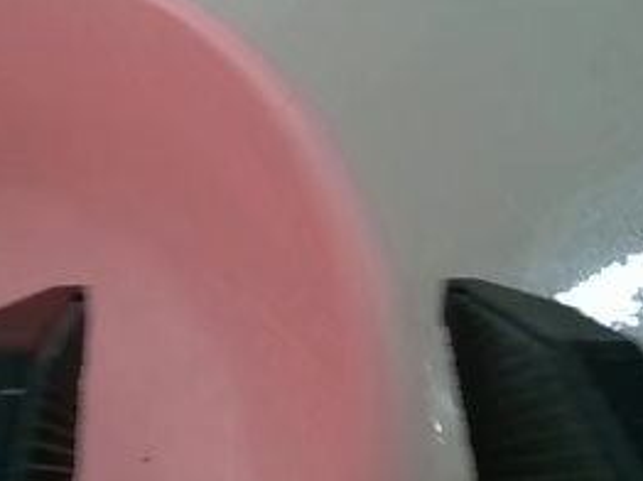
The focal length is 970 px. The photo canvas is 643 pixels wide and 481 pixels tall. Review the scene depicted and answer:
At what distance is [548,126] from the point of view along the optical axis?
0.524 ft

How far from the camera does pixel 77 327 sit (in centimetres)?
8.9

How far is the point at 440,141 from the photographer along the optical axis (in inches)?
6.28

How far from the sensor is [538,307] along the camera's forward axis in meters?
0.100

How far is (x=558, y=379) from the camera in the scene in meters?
0.078

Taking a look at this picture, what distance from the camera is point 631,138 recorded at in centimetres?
15.7

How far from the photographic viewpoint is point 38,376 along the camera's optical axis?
75mm

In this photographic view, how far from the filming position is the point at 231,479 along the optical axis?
136 millimetres

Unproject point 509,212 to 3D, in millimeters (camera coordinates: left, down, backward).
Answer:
(-28, -4, -155)

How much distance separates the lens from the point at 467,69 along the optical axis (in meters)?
0.165
